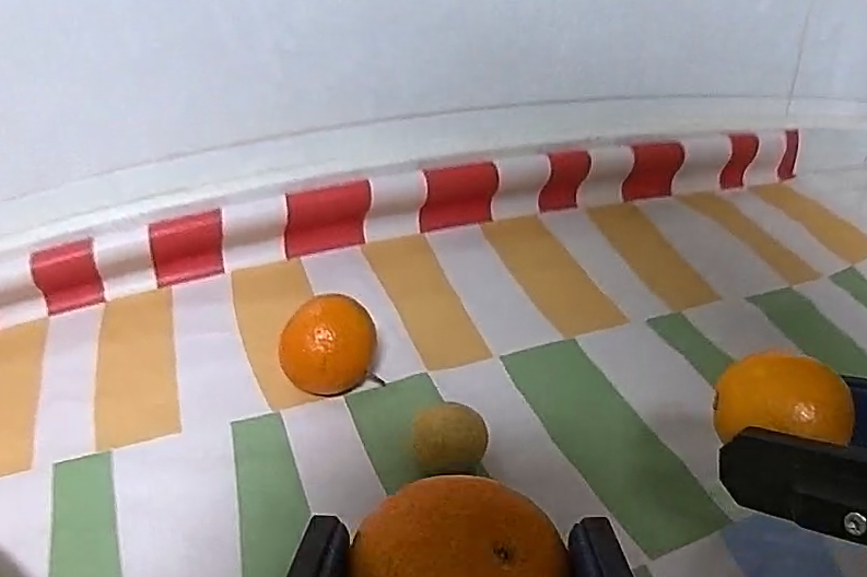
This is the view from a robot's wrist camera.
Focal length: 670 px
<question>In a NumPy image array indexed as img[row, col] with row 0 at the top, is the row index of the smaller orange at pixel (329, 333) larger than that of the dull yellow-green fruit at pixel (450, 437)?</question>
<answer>No.</answer>
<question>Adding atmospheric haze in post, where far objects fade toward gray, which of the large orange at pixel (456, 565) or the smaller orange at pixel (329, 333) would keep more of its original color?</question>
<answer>The large orange.</answer>
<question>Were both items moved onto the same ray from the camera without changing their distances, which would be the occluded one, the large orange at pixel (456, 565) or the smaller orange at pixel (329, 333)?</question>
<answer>The smaller orange.</answer>
